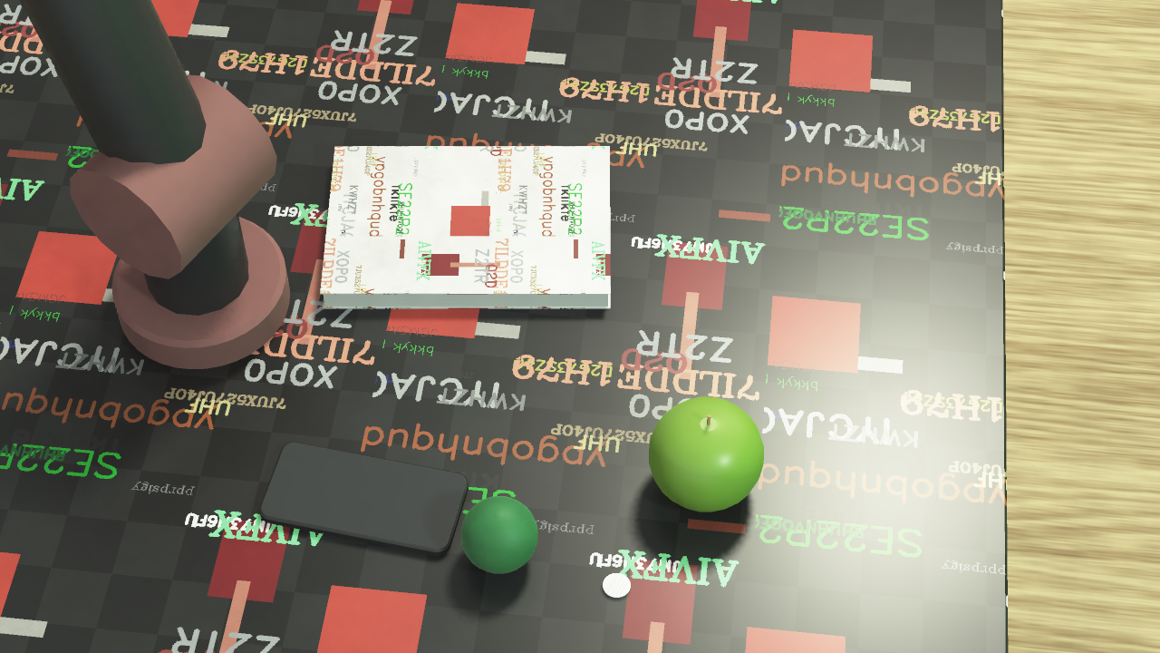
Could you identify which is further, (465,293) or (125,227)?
(465,293)

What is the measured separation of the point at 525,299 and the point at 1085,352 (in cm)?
96.2

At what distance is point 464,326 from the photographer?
161.4 centimetres

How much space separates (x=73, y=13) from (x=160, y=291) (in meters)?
0.269

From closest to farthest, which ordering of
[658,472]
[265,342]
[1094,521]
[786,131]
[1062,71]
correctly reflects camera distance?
[658,472], [265,342], [786,131], [1094,521], [1062,71]

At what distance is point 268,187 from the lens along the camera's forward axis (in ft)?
5.578

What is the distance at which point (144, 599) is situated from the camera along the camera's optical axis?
4.820 feet

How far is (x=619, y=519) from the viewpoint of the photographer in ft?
4.945

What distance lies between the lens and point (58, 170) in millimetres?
1712

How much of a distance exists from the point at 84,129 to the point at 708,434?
623mm

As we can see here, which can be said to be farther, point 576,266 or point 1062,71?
point 1062,71

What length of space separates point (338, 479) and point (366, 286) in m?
0.171

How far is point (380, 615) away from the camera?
4.792 ft

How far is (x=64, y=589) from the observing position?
1.474 m

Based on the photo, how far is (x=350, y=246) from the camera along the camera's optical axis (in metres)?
1.638

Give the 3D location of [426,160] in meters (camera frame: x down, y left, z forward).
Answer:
(-0.135, 0.124, 1.692)

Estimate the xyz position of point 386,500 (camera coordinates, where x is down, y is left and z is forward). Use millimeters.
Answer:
(125, 140, 1508)
